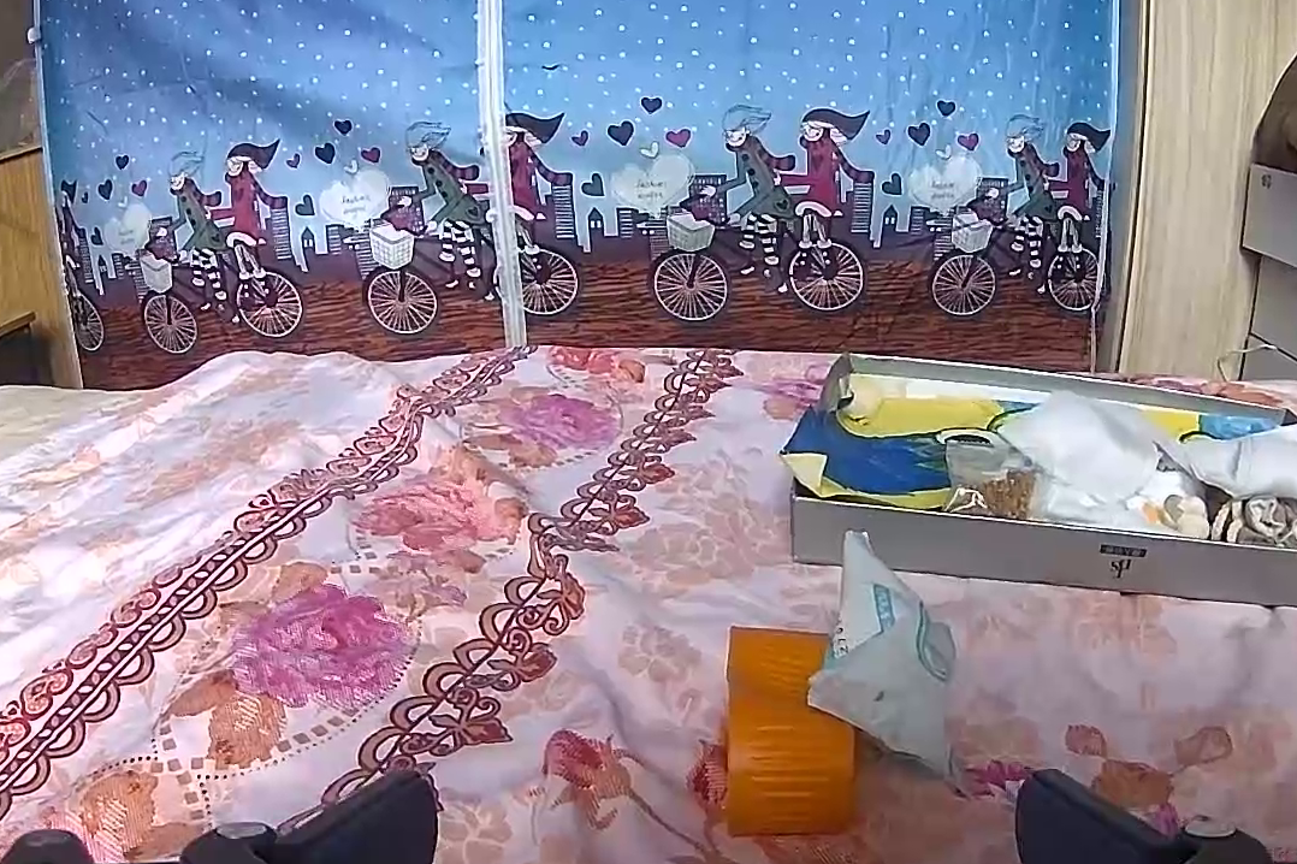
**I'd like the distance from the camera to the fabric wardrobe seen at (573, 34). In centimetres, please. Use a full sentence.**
From where the picture was taken, the fabric wardrobe seen at (573, 34) is about 90.2 centimetres away.

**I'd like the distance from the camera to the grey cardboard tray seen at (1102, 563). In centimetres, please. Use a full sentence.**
From where the picture was taken, the grey cardboard tray seen at (1102, 563) is about 40.7 centimetres away.

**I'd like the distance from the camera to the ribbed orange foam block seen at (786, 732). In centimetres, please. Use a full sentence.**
From where the picture was taken, the ribbed orange foam block seen at (786, 732) is about 27.1 centimetres away.

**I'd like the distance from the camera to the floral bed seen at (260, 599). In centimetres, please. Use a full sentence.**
From where the picture was taken, the floral bed seen at (260, 599) is about 37.7 centimetres away.

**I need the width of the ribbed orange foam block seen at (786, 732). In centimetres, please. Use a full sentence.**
For the ribbed orange foam block seen at (786, 732), the width is 4.1 centimetres.

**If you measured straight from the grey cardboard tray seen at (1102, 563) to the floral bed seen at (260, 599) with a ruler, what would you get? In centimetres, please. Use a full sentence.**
The direct distance between the grey cardboard tray seen at (1102, 563) and the floral bed seen at (260, 599) works out to 39.8 centimetres.

